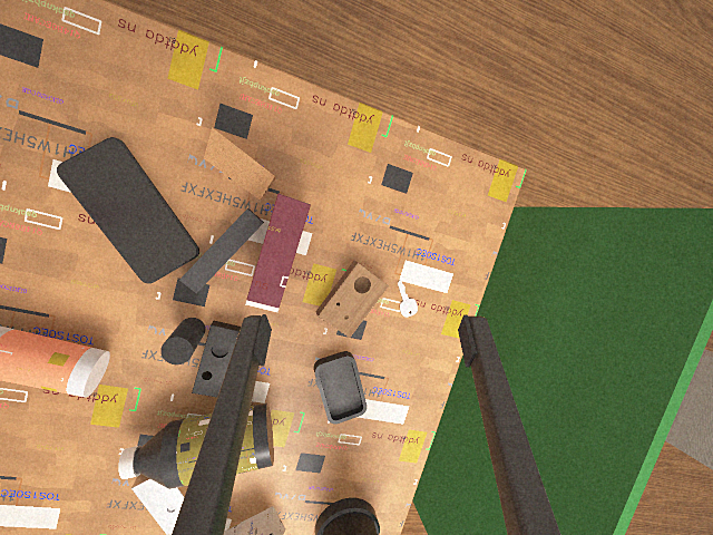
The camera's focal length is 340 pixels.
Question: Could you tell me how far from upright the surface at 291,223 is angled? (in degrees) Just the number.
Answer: 90

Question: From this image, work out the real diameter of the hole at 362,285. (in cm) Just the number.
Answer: 2.1

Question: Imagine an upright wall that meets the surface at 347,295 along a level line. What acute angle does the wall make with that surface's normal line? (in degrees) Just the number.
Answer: 0

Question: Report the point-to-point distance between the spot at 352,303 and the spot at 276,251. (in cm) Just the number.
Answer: 12.3

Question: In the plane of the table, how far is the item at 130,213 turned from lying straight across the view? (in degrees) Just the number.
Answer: 60

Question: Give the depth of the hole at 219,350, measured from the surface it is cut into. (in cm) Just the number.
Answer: 0.5

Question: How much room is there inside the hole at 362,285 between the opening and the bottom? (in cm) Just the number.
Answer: 1.2

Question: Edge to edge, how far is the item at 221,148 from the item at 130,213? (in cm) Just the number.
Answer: 5.7

